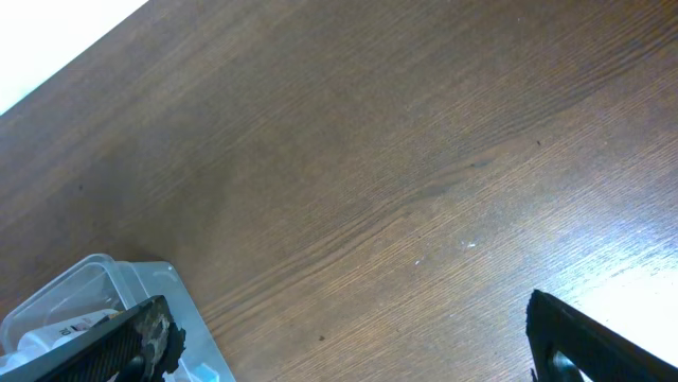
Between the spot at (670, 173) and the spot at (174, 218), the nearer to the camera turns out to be the spot at (670, 173).
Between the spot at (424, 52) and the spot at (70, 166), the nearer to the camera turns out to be the spot at (424, 52).
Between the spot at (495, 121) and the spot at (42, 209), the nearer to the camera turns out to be the spot at (495, 121).
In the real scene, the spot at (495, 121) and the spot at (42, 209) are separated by 57cm, point to point.
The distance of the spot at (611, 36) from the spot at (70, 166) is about 65cm.
